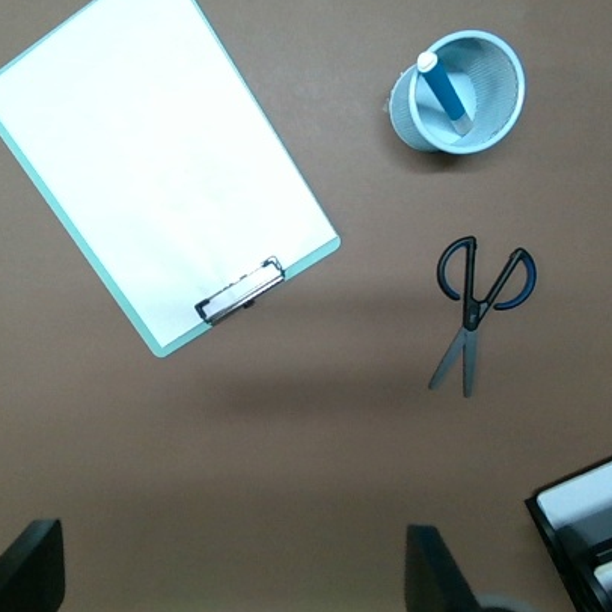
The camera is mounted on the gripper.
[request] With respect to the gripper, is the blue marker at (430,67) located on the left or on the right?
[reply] The blue marker at (430,67)? right.
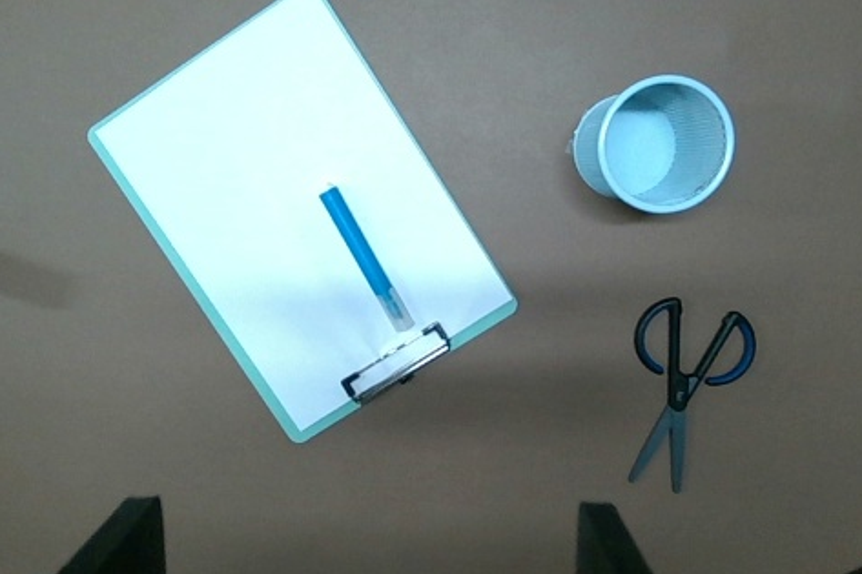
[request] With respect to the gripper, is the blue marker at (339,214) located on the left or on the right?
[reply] The blue marker at (339,214)? left.
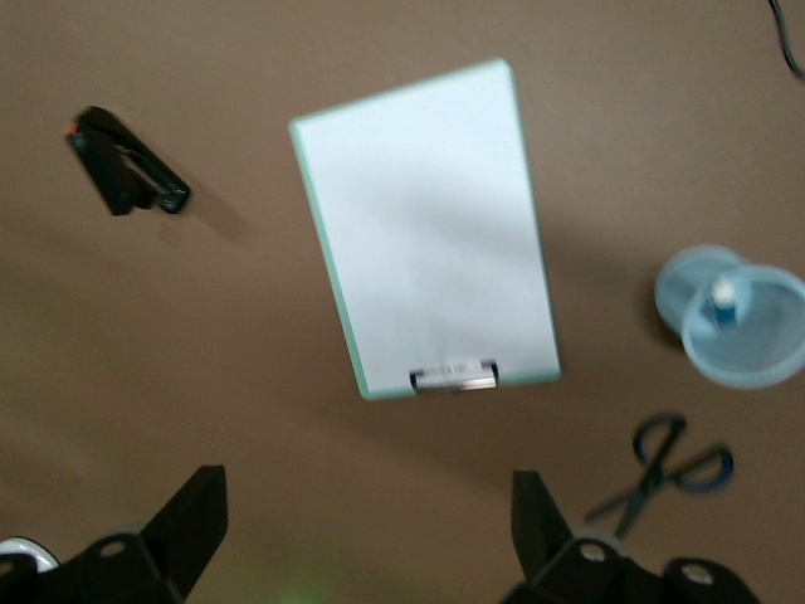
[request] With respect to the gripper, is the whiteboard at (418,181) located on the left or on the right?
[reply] The whiteboard at (418,181)? right.
